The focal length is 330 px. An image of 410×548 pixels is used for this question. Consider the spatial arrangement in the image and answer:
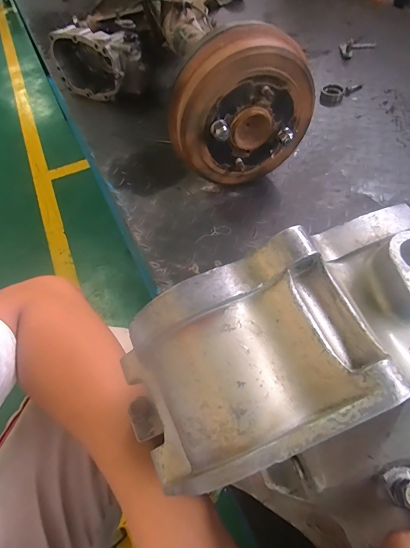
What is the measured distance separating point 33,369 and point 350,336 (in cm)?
24.4

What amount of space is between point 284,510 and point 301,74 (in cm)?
49.0

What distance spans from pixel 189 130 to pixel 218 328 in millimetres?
392

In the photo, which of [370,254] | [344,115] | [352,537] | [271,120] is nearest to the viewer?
[370,254]

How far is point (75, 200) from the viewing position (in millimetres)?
1574

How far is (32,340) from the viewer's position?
28.0 centimetres

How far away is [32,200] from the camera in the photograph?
5.754 ft

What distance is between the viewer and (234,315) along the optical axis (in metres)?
0.149

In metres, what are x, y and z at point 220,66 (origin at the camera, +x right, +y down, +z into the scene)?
(0.020, -0.263, 0.414)

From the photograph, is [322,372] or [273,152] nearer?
[322,372]

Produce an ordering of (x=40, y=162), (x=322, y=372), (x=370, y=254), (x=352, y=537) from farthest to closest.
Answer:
1. (x=40, y=162)
2. (x=352, y=537)
3. (x=370, y=254)
4. (x=322, y=372)

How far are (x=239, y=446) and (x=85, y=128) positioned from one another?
0.761 m

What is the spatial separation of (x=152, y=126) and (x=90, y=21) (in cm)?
43.4

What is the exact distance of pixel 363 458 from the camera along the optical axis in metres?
0.167

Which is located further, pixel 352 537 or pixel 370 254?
pixel 352 537

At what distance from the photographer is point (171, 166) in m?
0.650

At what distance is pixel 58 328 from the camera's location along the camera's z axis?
0.281 meters

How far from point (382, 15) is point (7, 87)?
229.0 cm

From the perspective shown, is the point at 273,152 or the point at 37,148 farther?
the point at 37,148

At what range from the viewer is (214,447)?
0.135 metres

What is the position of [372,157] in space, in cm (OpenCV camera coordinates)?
(31.4, -21.8, 61.1)

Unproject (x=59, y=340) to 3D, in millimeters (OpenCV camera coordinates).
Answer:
(-124, 56, 276)

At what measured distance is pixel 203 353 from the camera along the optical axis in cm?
14.4
